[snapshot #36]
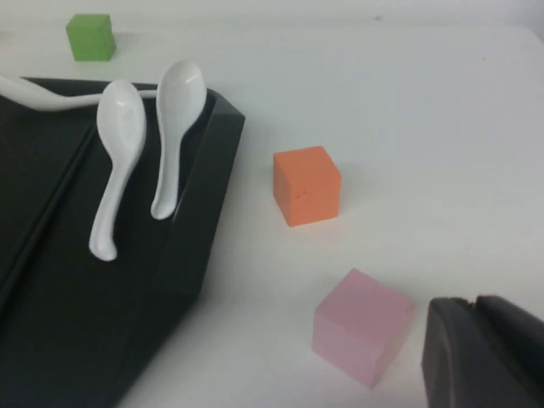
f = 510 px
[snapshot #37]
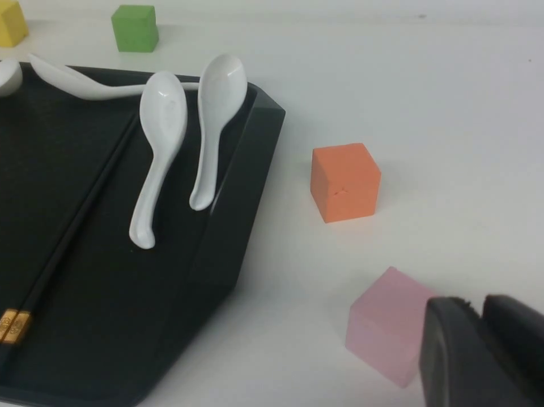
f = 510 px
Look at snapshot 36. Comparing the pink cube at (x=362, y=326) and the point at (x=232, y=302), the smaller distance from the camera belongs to the pink cube at (x=362, y=326).
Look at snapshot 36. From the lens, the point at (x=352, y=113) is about 17.3 inches away.
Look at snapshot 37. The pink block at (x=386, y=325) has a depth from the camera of 9.2 inches.
